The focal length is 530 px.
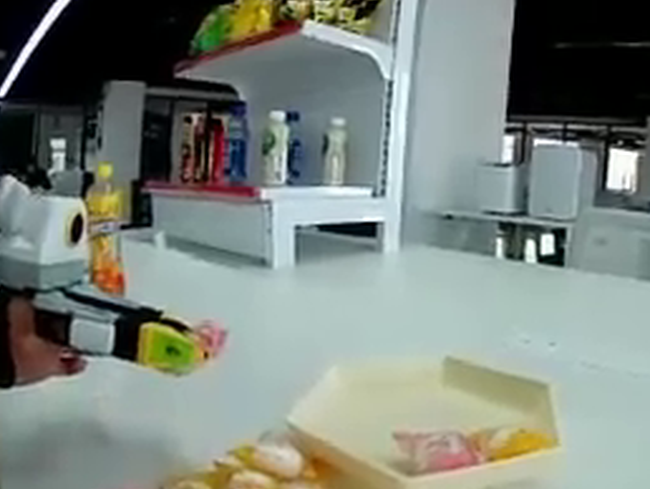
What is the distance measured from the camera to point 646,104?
5249 mm

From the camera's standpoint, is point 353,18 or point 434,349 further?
point 353,18

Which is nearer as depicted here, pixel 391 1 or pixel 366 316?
pixel 366 316

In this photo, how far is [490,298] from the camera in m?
0.89

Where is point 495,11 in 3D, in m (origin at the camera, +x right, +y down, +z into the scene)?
(1.120, -1.722, 3.464)

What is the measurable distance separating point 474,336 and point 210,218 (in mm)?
864

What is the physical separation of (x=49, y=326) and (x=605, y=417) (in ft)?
1.52

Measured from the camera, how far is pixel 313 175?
144.7 centimetres

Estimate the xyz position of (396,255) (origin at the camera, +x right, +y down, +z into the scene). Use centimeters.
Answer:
(18.3, 2.9, 134.1)

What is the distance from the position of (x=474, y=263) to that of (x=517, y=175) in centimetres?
174.0

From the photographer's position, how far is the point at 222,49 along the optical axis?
1.38 m

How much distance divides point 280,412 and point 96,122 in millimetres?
7289

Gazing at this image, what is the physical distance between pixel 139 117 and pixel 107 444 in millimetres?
7532

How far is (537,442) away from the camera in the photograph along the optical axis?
0.32 m

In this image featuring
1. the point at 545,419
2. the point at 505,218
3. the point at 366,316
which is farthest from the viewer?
the point at 505,218

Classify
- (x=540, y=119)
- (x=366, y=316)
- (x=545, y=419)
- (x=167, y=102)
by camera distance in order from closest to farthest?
(x=545, y=419)
(x=366, y=316)
(x=540, y=119)
(x=167, y=102)

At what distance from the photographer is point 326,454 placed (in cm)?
34.1

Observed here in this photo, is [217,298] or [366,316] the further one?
[217,298]

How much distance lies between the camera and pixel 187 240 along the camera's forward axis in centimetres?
148.6

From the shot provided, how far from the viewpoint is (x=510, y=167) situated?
2757 mm

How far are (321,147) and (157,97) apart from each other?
6.58 meters

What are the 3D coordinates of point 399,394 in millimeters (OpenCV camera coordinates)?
(66, 139, 477)

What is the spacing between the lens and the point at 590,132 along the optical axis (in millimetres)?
5486
